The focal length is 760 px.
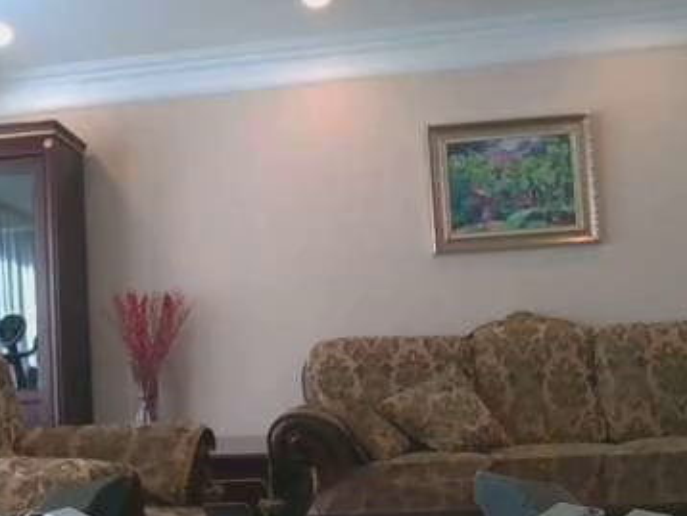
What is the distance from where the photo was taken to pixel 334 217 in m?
3.964

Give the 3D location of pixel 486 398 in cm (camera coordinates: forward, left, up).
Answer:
(348.4, -64.4, -64.1)

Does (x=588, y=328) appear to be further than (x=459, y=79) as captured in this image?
No

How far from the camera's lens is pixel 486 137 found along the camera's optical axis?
398.4 cm

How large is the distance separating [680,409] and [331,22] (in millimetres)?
2456

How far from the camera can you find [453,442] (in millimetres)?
3132

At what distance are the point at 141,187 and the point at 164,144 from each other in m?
0.259

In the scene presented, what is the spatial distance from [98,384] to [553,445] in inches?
89.49

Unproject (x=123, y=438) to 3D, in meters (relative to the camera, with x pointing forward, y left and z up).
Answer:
(2.356, 0.710, -0.583)

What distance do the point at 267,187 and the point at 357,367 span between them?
3.615 ft

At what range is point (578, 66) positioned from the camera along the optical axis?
4.036m

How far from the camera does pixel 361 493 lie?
1923mm

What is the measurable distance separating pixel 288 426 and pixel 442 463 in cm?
65.9

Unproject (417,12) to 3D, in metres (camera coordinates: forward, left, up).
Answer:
(3.899, -0.356, 1.211)

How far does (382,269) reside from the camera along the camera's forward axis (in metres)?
3.917

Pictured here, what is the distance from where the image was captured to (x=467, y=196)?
394.9cm

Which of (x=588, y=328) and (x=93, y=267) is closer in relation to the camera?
(x=588, y=328)

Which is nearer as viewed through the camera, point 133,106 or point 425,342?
point 425,342

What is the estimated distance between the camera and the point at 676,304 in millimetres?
3846

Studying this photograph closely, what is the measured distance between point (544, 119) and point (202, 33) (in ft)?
5.849

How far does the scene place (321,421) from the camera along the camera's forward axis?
9.537ft
